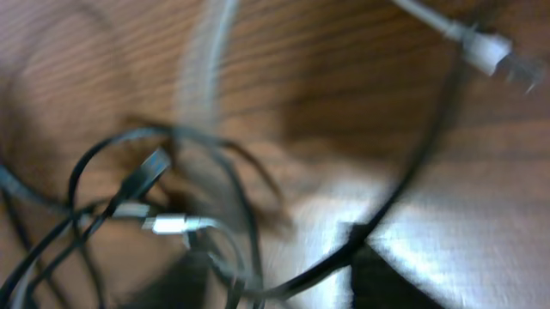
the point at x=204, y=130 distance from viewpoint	6 inches
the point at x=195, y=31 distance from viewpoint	6 inches
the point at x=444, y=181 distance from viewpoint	5 inches
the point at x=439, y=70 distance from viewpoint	4 inches
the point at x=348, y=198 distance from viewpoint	5 inches
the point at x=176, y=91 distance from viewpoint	6 inches
